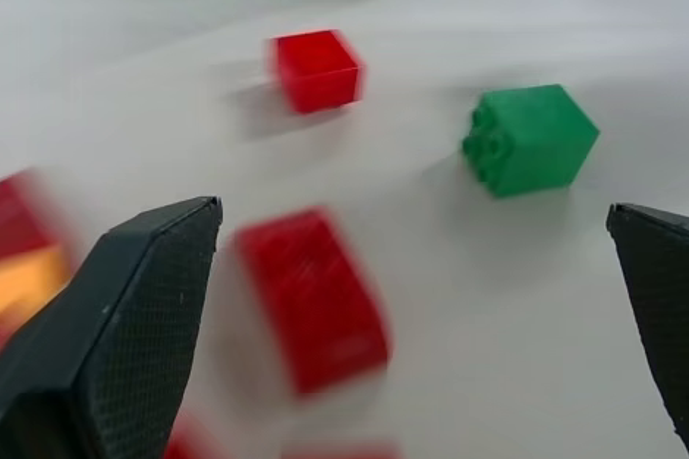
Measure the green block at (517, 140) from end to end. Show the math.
True span ≈ 5.4 cm
Edge pixels: (462, 149), (597, 129)
Apparent span = √((597 − 462)² + (149 − 129)²) = 136 px
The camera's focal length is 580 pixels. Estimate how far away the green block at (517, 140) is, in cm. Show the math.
Distance from the camera = focal length × true span ÷ apparent span = 580 × 5.4 ÷ 136 = 23.0 cm
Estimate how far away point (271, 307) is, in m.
0.165
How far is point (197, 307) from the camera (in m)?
0.090
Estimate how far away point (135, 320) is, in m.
0.067
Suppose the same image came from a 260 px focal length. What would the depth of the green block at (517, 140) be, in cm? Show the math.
Distance from the camera = focal length × true span ÷ apparent span = 260 × 5.4 ÷ 136 = 10.3 cm
